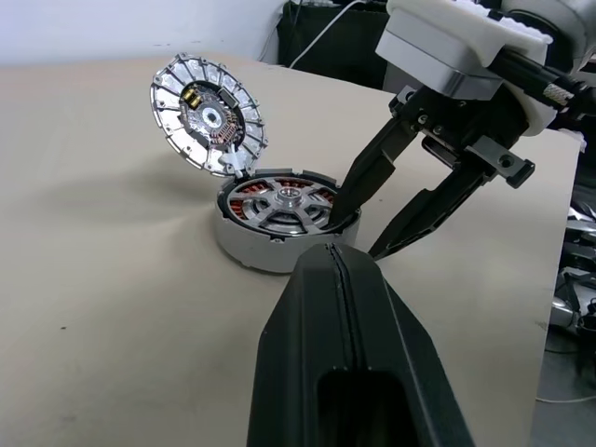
the point at (462, 78) distance from viewpoint:
13.4 cm
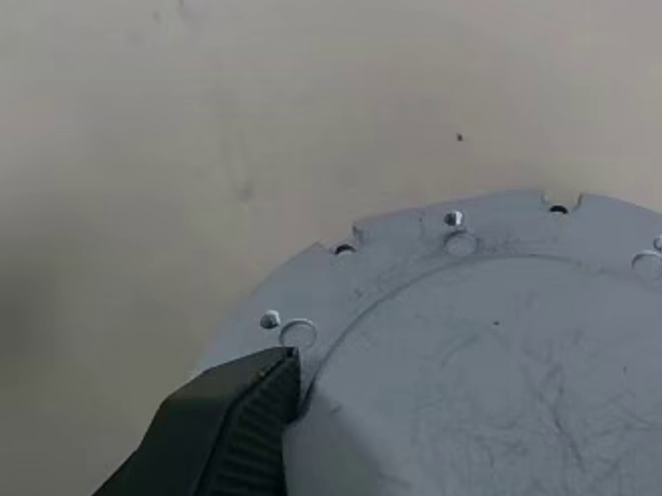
the point at (218, 23) distance from viewpoint:
19.0 cm
